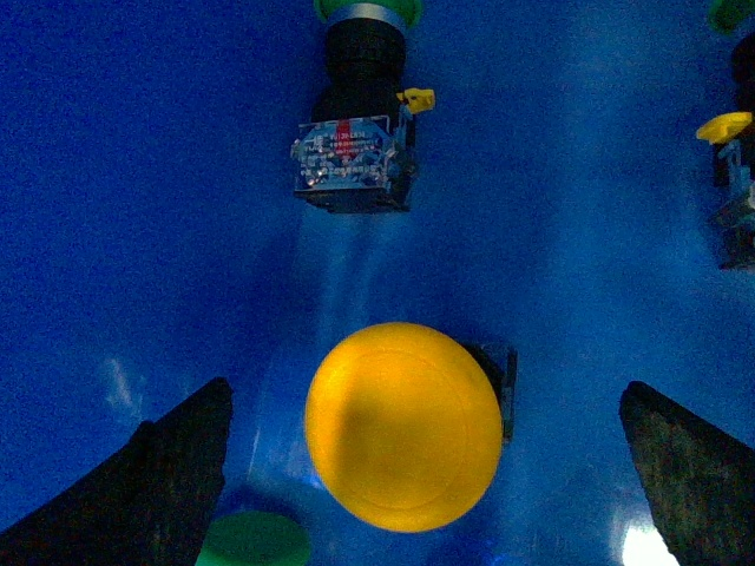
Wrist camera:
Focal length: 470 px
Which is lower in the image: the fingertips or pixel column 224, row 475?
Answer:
Pixel column 224, row 475 is lower in the image.
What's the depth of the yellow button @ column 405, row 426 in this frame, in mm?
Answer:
I'd estimate 88 mm.
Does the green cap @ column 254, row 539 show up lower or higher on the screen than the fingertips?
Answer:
The green cap @ column 254, row 539 is lower in the image.
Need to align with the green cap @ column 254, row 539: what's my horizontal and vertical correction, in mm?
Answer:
Jog 49 mm to the left and 76 mm down.
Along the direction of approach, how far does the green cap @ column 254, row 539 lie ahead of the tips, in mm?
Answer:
Looks like 13 mm.
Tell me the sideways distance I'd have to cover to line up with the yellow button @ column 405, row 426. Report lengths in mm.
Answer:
It comes to 4 mm to the left.
